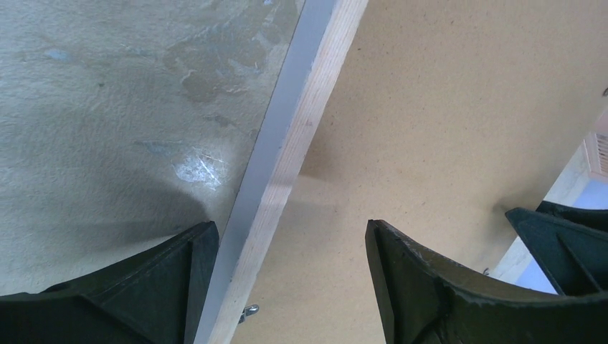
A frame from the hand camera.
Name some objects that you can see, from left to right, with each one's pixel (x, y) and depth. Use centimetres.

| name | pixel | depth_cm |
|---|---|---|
| wooden strip | [338, 35] | 12.6 |
| black plastic part | [570, 245] | 23.4 |

